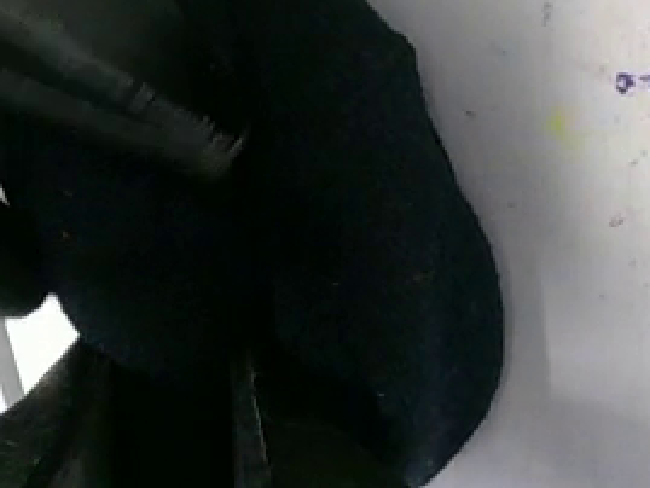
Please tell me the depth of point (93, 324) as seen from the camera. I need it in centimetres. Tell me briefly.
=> Seen from the camera, point (93, 324) lies at a depth of 12.6 cm.
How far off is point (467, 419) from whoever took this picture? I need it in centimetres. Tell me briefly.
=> Measured from the camera, point (467, 419) is 12.2 cm away.
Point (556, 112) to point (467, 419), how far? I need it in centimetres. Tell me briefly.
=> distance from point (556, 112) to point (467, 419) is roughly 4.1 cm
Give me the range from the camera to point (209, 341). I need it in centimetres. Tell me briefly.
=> From the lens, point (209, 341) is about 12.6 cm away.
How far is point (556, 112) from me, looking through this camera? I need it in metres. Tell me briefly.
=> From where the picture was taken, point (556, 112) is about 0.103 m away.
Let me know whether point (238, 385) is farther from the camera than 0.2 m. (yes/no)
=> no
